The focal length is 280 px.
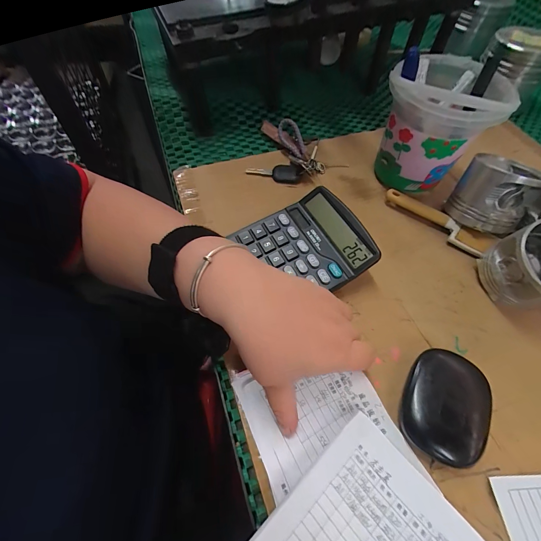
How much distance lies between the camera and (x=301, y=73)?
54.8 centimetres

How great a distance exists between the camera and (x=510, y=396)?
0.256m

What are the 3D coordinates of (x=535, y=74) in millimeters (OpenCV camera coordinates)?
(462, -342, 487)

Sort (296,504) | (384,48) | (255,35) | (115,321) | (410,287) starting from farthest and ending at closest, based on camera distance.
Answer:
1. (384,48)
2. (255,35)
3. (410,287)
4. (115,321)
5. (296,504)

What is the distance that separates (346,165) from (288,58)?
0.734 ft

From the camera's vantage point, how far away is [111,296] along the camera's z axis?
0.894 ft

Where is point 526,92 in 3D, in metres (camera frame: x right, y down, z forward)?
(0.466, -0.323, 0.507)

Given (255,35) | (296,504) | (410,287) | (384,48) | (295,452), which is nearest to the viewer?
(296,504)

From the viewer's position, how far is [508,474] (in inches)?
8.80

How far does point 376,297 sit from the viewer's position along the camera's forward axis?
30.7 centimetres

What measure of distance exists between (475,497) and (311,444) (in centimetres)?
13.0

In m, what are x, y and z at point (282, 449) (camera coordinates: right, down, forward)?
(0.010, 0.146, 0.227)

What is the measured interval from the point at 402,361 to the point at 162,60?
677 millimetres

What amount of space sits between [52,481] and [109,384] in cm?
9.9

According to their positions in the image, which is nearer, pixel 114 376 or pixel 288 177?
pixel 114 376

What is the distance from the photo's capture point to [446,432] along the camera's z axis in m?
0.217

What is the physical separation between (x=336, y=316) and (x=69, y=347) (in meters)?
0.266

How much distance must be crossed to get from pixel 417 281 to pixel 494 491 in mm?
188

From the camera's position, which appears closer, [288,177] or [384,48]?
[288,177]

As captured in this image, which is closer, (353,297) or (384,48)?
(353,297)

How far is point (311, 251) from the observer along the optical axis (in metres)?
0.304

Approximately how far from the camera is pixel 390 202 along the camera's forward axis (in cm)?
38.4

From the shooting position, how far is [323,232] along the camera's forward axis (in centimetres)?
31.4
